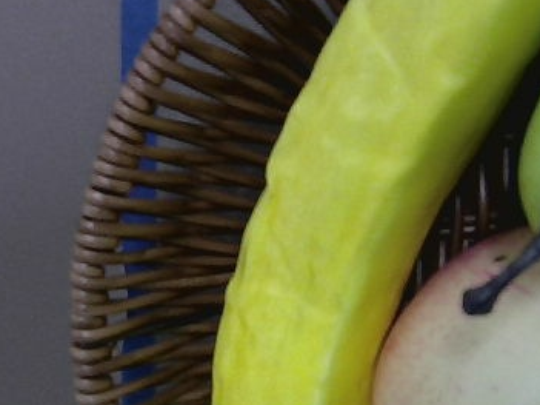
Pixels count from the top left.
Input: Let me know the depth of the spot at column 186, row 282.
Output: I'd say 17.3 cm.
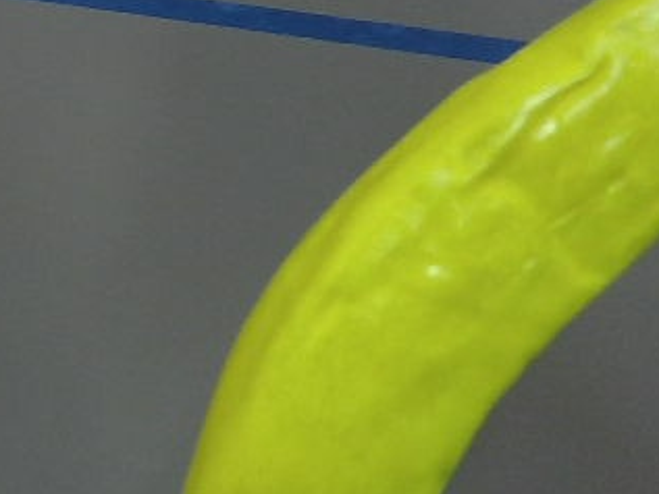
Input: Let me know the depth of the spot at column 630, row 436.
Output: I'd say 38.1 cm.
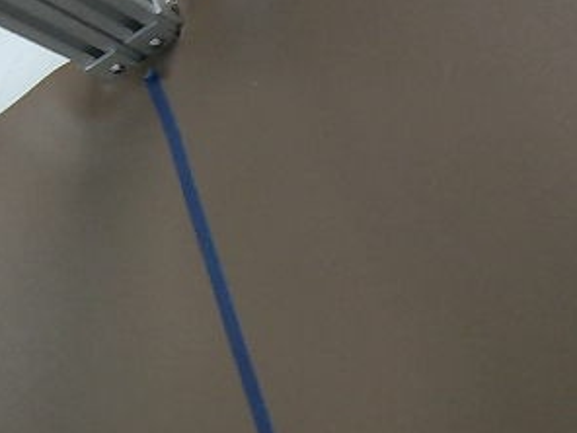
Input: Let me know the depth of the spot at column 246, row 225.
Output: I'd say 54.1 cm.
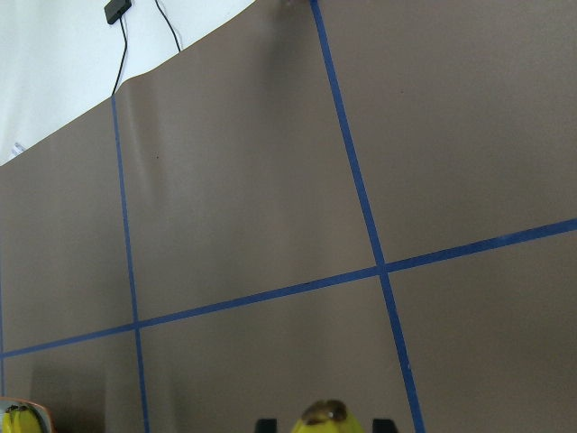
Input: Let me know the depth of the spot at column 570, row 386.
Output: I'd say 36.1 cm.
